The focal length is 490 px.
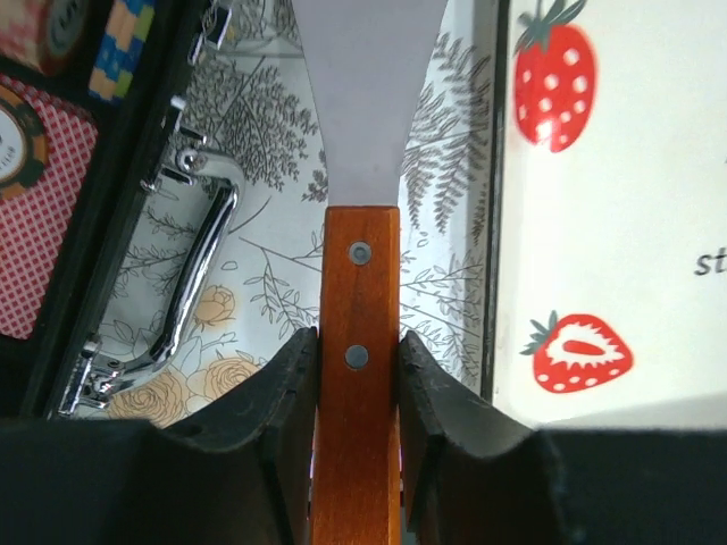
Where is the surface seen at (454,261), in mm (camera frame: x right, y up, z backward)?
(43, 5, -230)

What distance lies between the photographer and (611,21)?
20.4 cm

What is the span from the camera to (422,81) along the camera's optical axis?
4.83 inches

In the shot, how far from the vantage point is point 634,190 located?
231 millimetres

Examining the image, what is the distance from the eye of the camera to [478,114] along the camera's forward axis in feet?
0.690

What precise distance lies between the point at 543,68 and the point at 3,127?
20.2 centimetres

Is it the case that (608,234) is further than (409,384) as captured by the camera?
Yes

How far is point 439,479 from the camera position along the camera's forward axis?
0.202 ft

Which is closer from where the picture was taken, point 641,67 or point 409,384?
point 409,384

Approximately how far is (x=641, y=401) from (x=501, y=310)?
111 mm

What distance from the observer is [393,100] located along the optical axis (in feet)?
0.409

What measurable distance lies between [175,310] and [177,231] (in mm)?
33

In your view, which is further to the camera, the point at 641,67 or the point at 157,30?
the point at 641,67

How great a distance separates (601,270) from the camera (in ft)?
0.794

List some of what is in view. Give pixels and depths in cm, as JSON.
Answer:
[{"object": "metal spatula", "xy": [357, 342], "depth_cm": 12.8}, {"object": "blade", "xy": [368, 92], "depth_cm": 12.3}]

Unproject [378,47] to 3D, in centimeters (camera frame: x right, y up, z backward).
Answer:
(0.4, 5.5, -11.9)

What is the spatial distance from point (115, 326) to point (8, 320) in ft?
0.134

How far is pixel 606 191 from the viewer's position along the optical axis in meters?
0.229
